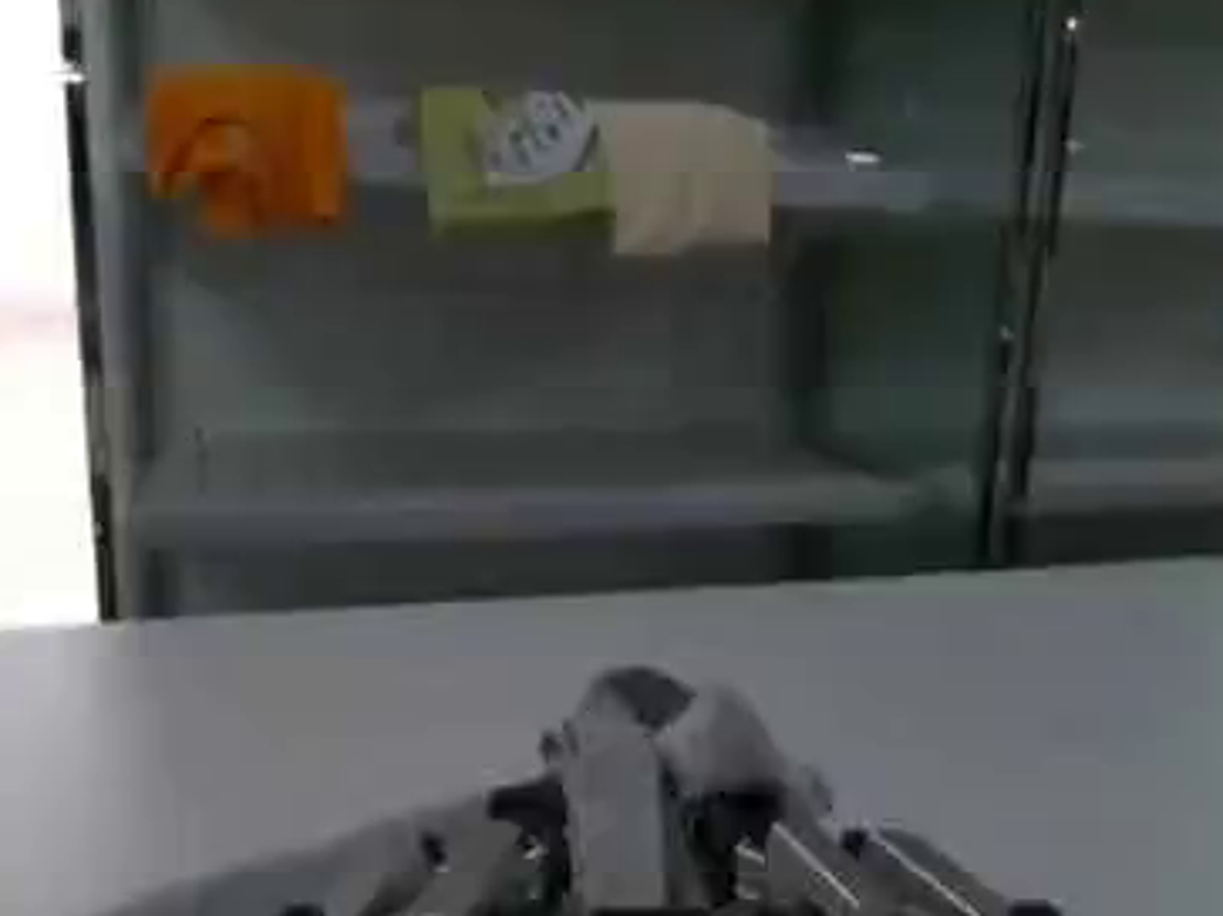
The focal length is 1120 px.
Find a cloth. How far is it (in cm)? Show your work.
Location: (244, 122)
Edge pixels: (149, 151), (345, 151)
Size in the image = 345 - 149 = 196 px
Physical size ~ 18.0 cm
Distance = focal length * physical size / size in the image = 1120 * 18.0 / 196 = 102.9 cm
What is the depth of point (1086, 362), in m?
1.816
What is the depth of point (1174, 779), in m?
0.443
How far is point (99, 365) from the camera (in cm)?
97.0
